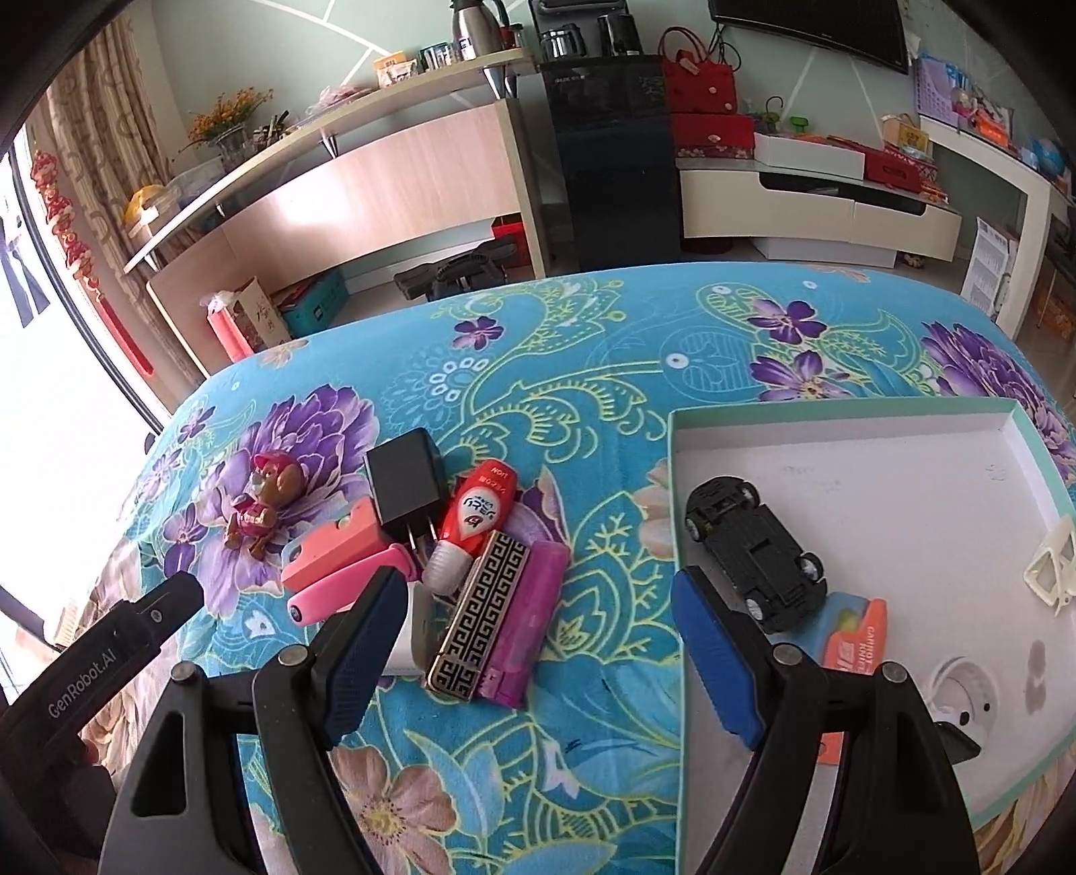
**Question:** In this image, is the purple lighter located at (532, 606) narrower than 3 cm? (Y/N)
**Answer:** Y

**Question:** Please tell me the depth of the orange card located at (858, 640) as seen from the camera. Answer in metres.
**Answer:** 0.112 m

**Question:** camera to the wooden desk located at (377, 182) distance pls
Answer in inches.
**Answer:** 41.6 in

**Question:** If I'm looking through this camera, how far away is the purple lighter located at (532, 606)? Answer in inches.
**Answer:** 6.9 in

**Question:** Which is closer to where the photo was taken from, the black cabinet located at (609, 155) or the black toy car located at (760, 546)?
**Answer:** the black toy car

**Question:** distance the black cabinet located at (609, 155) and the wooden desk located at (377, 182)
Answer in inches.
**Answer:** 29.4 in

